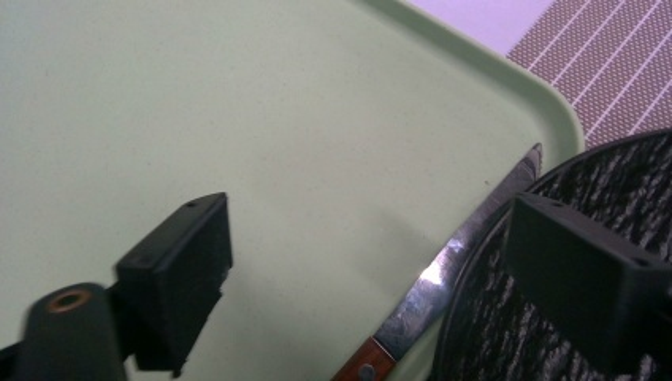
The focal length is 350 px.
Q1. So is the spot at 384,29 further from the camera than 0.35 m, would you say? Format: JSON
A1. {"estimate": false}

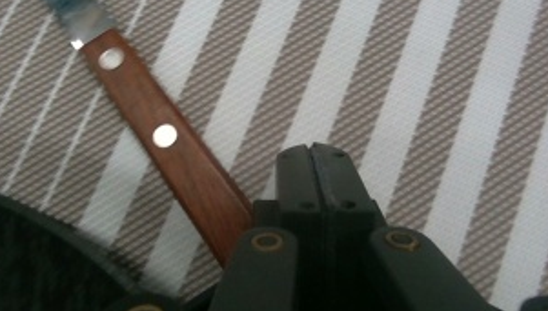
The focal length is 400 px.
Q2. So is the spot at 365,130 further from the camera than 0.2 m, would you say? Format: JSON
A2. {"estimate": false}

